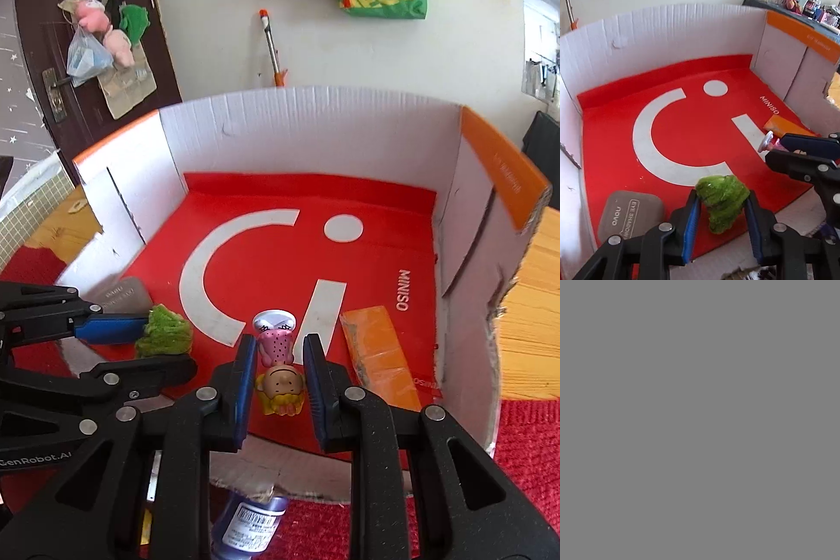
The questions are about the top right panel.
Before the grasp: does the fuzzy green toy at (722, 201) fit within a 7.4 cm grip aperture? Answer yes or no. Yes
Compare the depth of the grey eye-shadow case at (629, 218) and the red-floored cardboard box at (654, 31); which is closer to the camera? That would be the grey eye-shadow case.
What's the camera's distance to the fuzzy green toy at (722, 201)? (in centimetres) A rough figure will do. The depth is 10 cm.
